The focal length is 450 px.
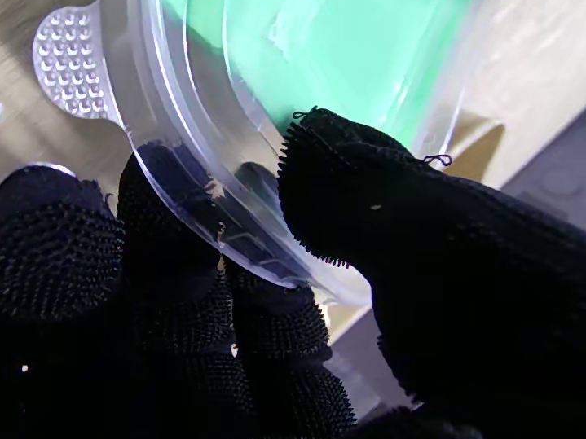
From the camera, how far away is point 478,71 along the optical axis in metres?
0.303

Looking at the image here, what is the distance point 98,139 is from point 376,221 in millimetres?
91

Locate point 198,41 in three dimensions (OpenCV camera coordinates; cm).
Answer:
(-2.2, -4.2, 10.2)

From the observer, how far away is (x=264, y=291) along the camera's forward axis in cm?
12.0

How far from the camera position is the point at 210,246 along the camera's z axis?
0.110 metres

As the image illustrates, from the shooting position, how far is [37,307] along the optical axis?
66 millimetres

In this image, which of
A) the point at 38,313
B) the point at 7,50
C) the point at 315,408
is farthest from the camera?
the point at 315,408

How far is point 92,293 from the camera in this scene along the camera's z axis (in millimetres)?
72

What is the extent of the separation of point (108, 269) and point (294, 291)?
6.1 centimetres

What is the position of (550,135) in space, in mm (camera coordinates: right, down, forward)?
(305, -102, 592)

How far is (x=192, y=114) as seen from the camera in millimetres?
100

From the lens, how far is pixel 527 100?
16.91 inches

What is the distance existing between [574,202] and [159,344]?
1.879 ft

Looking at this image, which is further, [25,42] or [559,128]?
[559,128]

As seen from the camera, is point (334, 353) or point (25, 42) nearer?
point (25, 42)

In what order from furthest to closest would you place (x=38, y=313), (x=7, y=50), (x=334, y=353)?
(x=334, y=353)
(x=7, y=50)
(x=38, y=313)

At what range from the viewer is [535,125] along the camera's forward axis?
1.667ft

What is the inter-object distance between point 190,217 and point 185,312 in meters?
0.023

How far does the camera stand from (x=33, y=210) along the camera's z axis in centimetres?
6.6

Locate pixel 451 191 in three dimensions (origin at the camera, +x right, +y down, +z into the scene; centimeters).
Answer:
(2.3, -0.4, 7.1)

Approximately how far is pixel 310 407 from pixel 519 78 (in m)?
0.342
